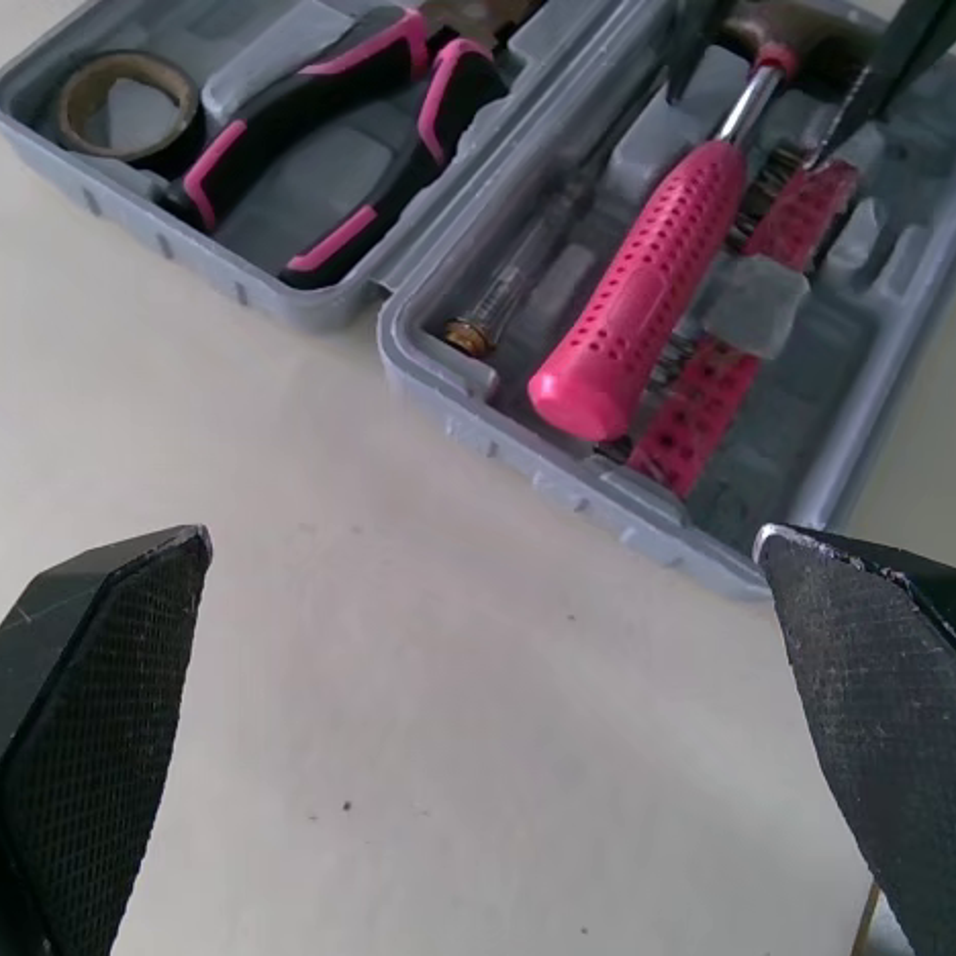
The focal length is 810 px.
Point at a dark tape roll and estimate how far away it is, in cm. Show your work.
Pixel: (172, 154)
Endpoints: (61, 86), (204, 129)
Size in pixels = sqrt((204 - 61)**2 + (129 - 86)**2) = 149 px
Real size ~ 4.1 cm
Distance = focal length * real size / size in pixels = 810 * 4.1 / 149 = 22.3 cm
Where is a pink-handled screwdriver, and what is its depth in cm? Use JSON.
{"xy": [585, 389], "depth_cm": 18.6}
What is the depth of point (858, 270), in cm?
22.6
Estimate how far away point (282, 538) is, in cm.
19.5
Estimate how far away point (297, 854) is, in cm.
17.0
